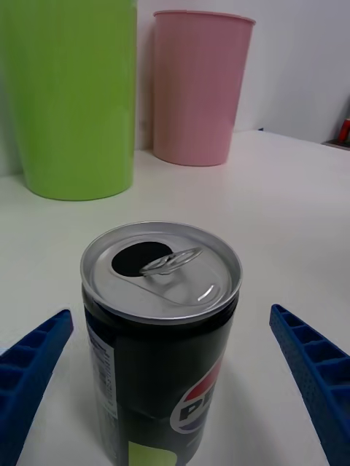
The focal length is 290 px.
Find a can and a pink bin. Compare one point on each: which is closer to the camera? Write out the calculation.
Can: pixel (162, 336), depth ≈ 7.7 cm
Pink bin: pixel (199, 86), depth ≈ 44.6 cm
Depths: 7.7 < 44.6
Answer: can
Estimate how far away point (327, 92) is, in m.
1.009
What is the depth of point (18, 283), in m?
0.229
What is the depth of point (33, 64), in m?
0.279
